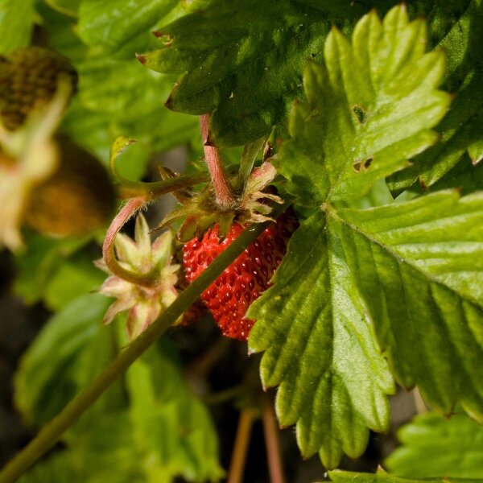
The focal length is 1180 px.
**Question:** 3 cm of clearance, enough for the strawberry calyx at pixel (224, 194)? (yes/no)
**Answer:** Yes.

